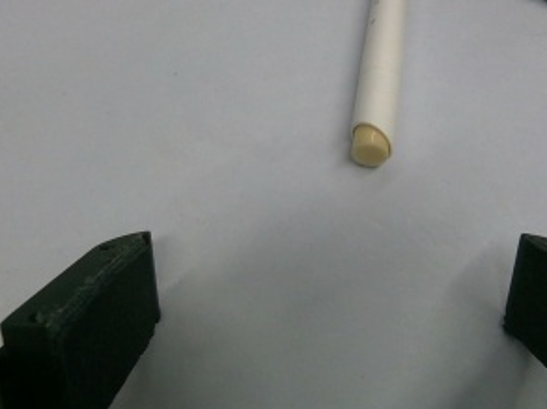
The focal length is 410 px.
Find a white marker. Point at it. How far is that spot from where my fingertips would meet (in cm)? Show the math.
Where the fingertips would meet: pixel (331, 251), depth ≈ 11.4 cm
White marker: pixel (378, 81), depth ≈ 12.7 cm
Ahead = object depth - fingertip depth = 12.7 - 11.4 = 1.3 cm
Right of the fingertips ≈ 1.6 cm
Down from the fingertips ≈ -5.2 cm
Distance = √(ahead² + right² + down²) = √(1.3² + 1.6² + (-5.2)²) = 5.6 cm
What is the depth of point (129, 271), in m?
0.07
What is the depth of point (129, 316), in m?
0.07
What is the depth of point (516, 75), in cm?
13.9
